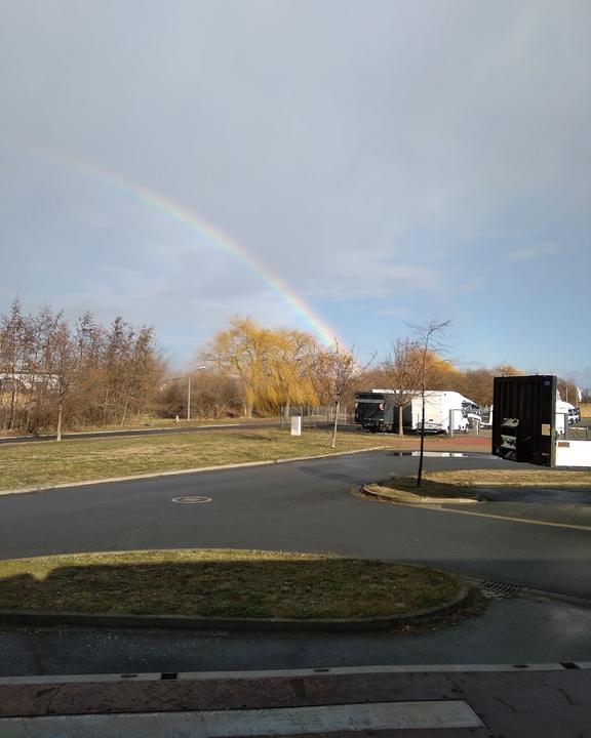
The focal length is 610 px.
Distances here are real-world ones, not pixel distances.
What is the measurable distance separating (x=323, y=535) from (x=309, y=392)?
51806 millimetres

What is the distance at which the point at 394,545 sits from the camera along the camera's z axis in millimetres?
8688

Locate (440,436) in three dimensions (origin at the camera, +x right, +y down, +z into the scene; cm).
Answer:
(918, 425, 3884)

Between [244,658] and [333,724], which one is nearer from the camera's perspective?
[333,724]

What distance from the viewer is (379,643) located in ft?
16.2

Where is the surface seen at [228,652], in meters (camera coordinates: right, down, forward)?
(-0.51, 2.15, 4.66)

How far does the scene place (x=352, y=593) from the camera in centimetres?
593

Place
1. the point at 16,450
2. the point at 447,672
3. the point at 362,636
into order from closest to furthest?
the point at 447,672 → the point at 362,636 → the point at 16,450

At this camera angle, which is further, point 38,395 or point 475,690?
point 38,395

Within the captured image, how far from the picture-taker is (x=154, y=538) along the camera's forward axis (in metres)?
8.96

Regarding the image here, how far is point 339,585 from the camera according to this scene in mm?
6211

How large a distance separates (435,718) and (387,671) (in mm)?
659

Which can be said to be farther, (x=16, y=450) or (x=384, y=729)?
(x=16, y=450)

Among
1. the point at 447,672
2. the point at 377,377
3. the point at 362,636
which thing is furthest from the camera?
the point at 377,377

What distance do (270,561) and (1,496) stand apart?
8.35 meters

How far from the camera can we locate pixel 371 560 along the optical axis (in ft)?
24.9

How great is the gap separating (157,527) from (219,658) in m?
5.54

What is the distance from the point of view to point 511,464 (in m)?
20.9

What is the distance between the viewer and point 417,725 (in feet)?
11.5

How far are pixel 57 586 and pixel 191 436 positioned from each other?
25222 mm

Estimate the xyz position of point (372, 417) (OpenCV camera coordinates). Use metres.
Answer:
(5.04, 3.17, 39.94)

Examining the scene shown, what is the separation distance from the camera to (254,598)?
226 inches

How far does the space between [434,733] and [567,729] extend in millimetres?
770
